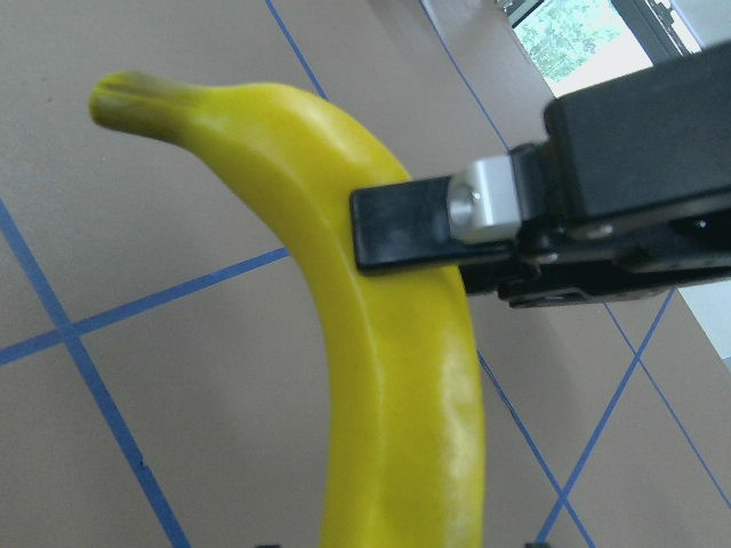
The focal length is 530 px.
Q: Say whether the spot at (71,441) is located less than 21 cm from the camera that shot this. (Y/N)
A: N
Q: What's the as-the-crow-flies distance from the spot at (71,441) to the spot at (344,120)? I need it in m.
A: Approximately 0.293 m.
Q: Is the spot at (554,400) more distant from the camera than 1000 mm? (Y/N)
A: N
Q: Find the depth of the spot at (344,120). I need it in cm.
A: I'd say 16.0 cm.
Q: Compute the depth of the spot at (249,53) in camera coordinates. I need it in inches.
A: Depth: 23.9 in.
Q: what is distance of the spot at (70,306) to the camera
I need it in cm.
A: About 36.9 cm.
